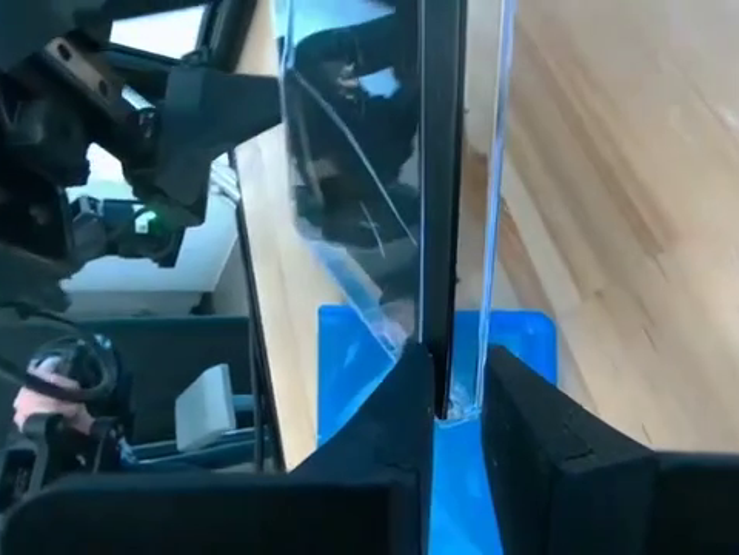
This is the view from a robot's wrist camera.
depth reading for the spot at pixel (20, 108): 0.184 meters
Euclidean the spot at pixel (607, 26)–the spot at pixel (619, 228): 0.050 meters
viewer distance to the spot at pixel (310, 322): 0.277 meters
the spot at pixel (598, 242) depth (from camera): 0.119 meters
distance from the spot at pixel (20, 108) to the spot at pixel (611, 80): 0.195 meters
the spot at pixel (599, 245) depth (from camera): 0.119 meters
the spot at pixel (619, 228) z distance from camera: 0.114 meters
measured depth of the spot at pixel (611, 80): 0.117 meters
